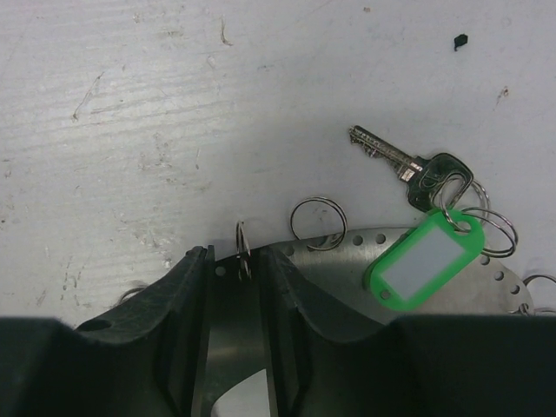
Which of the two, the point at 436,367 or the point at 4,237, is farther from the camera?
the point at 4,237

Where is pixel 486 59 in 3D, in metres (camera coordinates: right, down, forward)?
(0.081, -0.058, 0.153)

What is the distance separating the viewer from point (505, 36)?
6.00 inches

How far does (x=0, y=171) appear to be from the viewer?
14.0 centimetres

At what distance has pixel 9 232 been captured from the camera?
14.5 centimetres

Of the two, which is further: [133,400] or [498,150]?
[498,150]

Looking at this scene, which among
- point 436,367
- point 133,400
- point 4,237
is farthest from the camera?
point 4,237

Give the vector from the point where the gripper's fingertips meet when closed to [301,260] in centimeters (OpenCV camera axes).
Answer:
(2.6, 0.3, 0.9)

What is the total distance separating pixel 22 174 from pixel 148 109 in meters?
0.058

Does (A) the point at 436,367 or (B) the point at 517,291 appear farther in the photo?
(B) the point at 517,291

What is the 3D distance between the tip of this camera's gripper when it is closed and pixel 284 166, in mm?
40

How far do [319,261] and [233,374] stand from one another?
0.205 ft

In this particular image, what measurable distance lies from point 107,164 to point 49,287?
2.30 inches

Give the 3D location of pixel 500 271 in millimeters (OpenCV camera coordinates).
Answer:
(95, 27, 169)

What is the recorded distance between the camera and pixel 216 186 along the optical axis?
15.0cm

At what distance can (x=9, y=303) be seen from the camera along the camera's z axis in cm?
14.9

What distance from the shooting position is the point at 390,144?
0.506ft

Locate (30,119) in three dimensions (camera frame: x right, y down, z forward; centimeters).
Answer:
(-9.7, -3.5, 13.8)

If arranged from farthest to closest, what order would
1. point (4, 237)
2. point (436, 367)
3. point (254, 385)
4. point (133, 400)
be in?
point (254, 385), point (4, 237), point (133, 400), point (436, 367)

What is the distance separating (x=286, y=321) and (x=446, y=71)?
0.407 ft

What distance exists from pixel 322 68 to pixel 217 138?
49 millimetres

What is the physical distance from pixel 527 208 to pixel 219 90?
136 millimetres

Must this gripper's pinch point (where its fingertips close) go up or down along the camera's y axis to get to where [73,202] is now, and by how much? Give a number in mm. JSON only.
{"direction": "up", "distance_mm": 20}

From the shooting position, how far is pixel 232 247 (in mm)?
155

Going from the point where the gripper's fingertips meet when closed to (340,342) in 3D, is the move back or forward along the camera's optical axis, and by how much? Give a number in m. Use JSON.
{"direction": "back", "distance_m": 0.105}

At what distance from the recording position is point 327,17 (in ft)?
0.473

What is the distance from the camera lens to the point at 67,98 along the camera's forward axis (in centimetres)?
13.9
